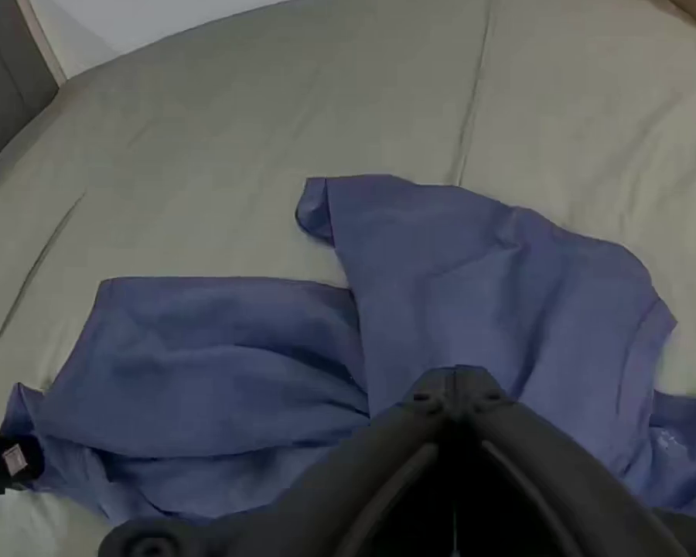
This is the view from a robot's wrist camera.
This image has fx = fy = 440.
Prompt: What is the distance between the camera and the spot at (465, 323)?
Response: 265 mm.

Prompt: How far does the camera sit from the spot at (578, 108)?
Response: 367 mm.

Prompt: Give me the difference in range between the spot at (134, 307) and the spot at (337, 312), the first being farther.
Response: 87 mm.

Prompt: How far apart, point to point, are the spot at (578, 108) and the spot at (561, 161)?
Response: 89 mm.

